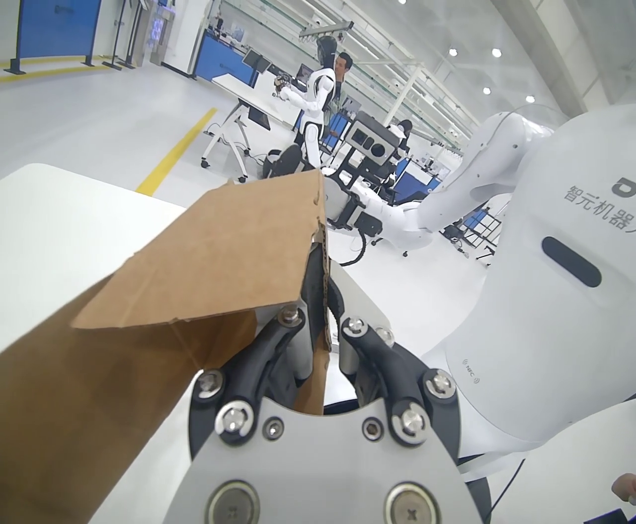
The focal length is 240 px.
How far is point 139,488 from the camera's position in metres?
0.23

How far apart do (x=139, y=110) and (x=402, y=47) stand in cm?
546.0

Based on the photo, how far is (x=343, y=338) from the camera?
8.7 centimetres

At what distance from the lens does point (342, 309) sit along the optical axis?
0.321ft

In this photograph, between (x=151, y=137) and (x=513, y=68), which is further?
(x=513, y=68)

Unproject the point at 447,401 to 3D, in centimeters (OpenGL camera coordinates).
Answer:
(3.5, -4.0, -6.6)

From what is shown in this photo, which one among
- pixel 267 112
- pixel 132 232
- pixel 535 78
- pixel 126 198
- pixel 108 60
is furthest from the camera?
pixel 535 78

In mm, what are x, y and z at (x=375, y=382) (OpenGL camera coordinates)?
(16, -38, -74)

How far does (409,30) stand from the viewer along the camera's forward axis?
476.4 centimetres

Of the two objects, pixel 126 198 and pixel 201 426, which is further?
pixel 126 198

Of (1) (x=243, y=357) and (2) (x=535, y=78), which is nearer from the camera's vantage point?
(1) (x=243, y=357)

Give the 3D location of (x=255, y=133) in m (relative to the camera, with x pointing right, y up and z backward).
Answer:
(-1.064, 2.000, -3.618)

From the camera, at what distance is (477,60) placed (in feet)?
15.61

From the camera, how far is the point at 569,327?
9.02 inches

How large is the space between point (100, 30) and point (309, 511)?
4866mm

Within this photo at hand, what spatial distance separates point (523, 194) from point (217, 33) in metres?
6.37

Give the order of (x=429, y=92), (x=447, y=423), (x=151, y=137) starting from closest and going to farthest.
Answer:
(x=447, y=423), (x=151, y=137), (x=429, y=92)

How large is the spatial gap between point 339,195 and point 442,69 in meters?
7.02

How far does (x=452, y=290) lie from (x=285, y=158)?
11.155ft

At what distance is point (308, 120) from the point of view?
2.45m

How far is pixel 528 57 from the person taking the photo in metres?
4.15

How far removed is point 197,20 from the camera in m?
3.81

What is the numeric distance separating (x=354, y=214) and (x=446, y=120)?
23.106 ft
